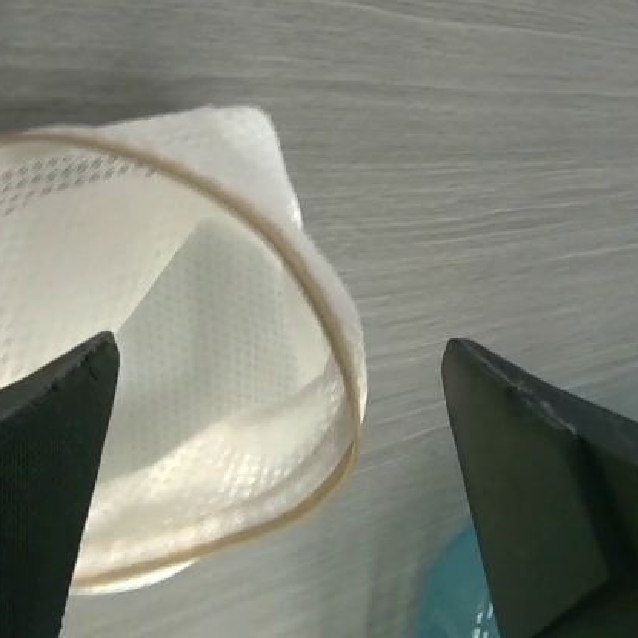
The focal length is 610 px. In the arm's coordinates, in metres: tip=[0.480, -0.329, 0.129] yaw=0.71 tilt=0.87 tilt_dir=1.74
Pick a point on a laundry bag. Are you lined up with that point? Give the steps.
Laundry bag: at (152, 231)
Spot straight below the gripper: (148, 281)
Gap right in the image ≈ -0.015 m
Gap up in the image ≈ 0.025 m
Image right, in the arm's axes = (cos(yaw), sin(yaw)) = (cos(0.71), sin(0.71)) = (0.758, 0.652)
Image up, in the arm's axes = (-sin(yaw), cos(yaw)) = (-0.652, 0.758)
Move = gap right · image right + gap up · image up = -0.015 · (0.758, 0.652) + 0.025 · (-0.652, 0.758) = (-0.028, 0.009) m
New position = tip + move = (0.480, -0.329) + (-0.028, 0.009) = (0.452, -0.320) m
Length of the move = √((-0.028)² + 0.009²) = 0.029 m
Lined up (within 0.02 m)? 0.029 ≥ 0.02, so no
